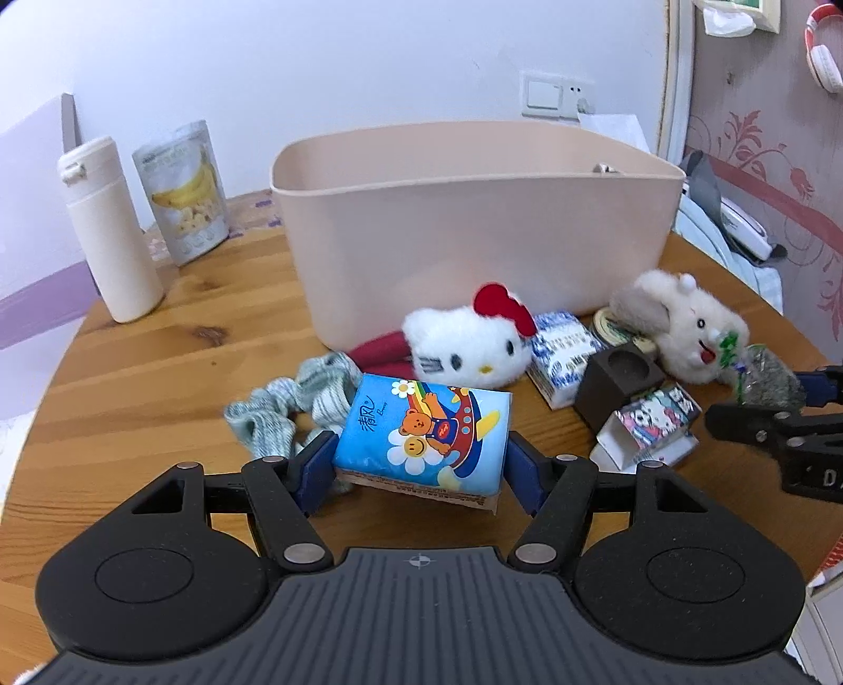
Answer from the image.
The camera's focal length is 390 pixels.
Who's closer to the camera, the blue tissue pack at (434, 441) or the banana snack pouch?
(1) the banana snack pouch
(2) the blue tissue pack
(2) the blue tissue pack

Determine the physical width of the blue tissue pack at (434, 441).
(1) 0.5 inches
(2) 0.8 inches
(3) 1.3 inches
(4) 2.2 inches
(4) 2.2 inches

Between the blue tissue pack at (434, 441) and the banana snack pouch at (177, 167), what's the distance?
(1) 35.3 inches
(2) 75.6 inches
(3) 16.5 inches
(3) 16.5 inches

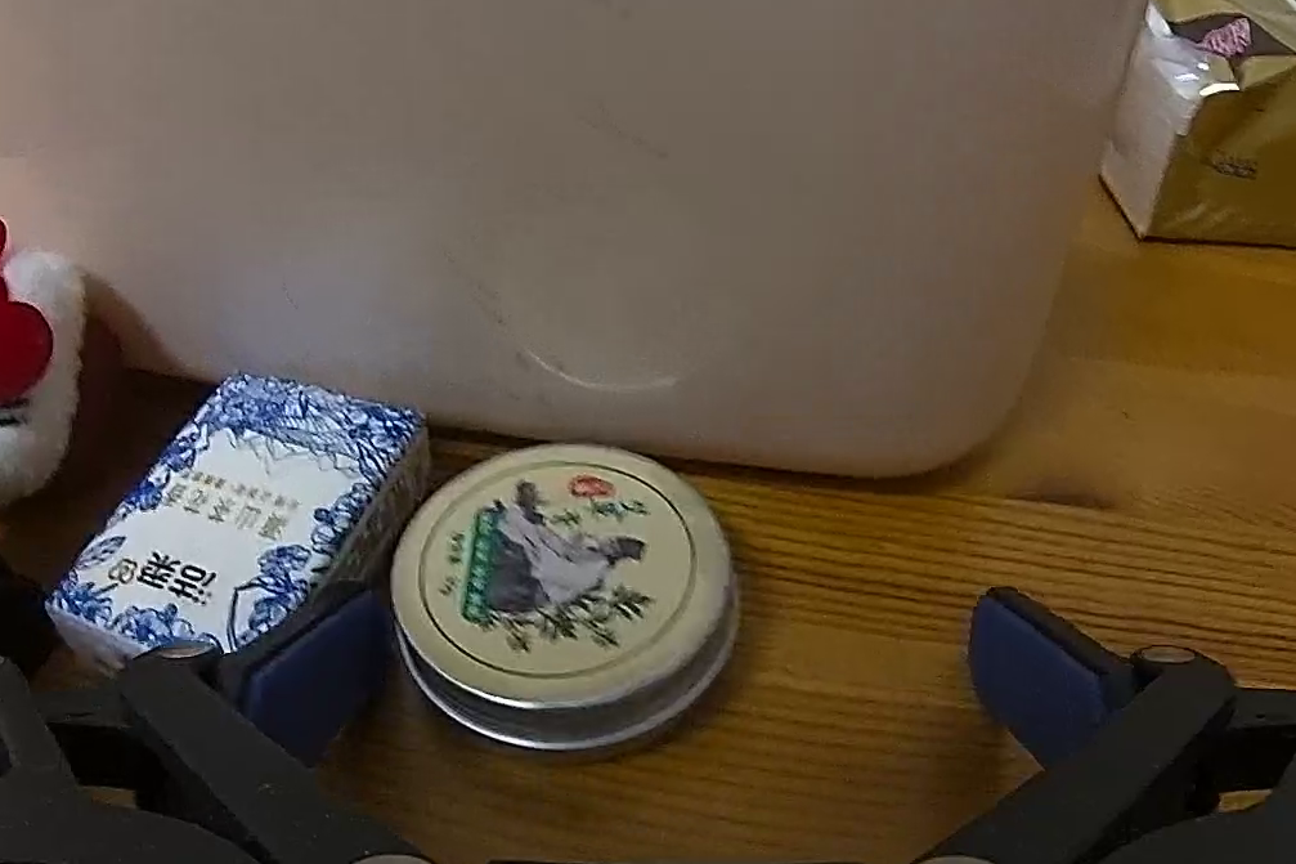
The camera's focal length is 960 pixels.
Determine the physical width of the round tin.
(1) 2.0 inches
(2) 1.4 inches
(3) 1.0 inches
(1) 2.0 inches

